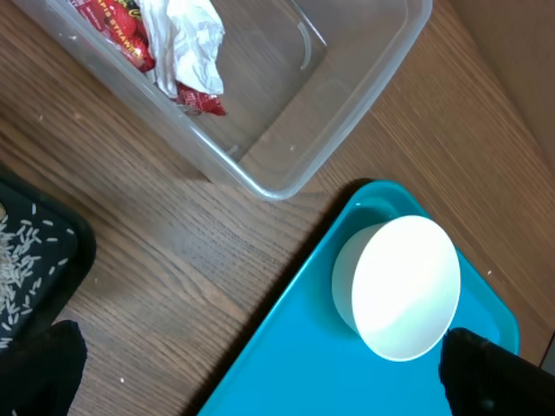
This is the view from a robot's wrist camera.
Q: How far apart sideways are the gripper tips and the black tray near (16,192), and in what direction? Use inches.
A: 5.9in to the left
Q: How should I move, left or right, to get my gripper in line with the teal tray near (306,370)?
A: right
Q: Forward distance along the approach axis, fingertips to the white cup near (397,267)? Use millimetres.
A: 214mm
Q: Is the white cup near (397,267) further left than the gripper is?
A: nope
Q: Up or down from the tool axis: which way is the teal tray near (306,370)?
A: down
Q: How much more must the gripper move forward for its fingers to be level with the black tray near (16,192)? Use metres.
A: 0.137m
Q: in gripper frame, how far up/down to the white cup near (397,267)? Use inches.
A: 5.0in down
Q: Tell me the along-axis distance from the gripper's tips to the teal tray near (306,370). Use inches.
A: 6.3in
